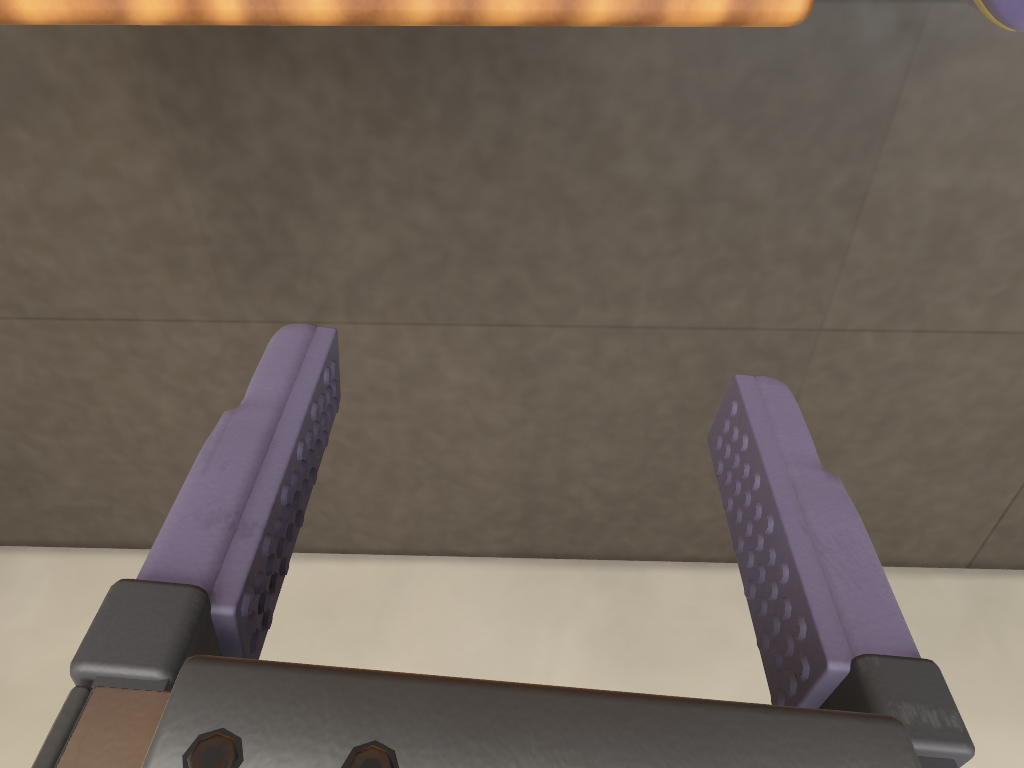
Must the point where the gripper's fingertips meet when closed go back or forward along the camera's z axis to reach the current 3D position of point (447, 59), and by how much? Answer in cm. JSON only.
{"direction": "forward", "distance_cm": 100.8}

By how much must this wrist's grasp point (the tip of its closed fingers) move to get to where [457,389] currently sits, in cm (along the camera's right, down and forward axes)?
(-12.3, 1.2, 145.6)

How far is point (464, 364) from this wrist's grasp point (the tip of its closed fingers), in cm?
141.4

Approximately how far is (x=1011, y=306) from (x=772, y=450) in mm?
1597

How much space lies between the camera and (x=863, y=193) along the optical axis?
1261 millimetres

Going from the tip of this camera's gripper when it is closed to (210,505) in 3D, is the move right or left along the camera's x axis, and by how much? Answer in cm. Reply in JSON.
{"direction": "left", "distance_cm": 4.1}

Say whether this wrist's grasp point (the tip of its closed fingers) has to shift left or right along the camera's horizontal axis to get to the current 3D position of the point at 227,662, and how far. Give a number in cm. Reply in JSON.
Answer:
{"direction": "left", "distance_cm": 3.0}

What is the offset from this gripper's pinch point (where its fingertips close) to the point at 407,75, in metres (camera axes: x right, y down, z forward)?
(-0.171, -0.494, 1.026)

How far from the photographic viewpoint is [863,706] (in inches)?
3.23

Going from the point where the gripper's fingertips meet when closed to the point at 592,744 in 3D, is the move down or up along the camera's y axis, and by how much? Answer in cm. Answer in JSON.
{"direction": "down", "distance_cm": 3.2}

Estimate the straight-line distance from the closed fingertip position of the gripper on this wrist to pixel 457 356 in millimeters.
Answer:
1402

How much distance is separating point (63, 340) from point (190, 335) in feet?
0.915

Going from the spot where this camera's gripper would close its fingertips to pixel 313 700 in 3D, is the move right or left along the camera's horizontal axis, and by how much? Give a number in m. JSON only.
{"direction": "left", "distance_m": 0.021}

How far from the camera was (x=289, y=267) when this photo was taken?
1397 mm

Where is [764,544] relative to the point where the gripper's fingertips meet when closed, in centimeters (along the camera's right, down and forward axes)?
(3.4, 2.3, -2.4)

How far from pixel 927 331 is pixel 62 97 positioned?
163.8 cm

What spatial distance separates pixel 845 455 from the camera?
1.680 metres

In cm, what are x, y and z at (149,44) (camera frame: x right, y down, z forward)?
(-57.1, -53.5, 113.8)

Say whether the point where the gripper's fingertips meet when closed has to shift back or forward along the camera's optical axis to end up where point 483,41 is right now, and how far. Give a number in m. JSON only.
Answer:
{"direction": "forward", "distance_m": 0.989}

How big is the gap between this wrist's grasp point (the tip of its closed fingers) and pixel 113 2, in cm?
42.1
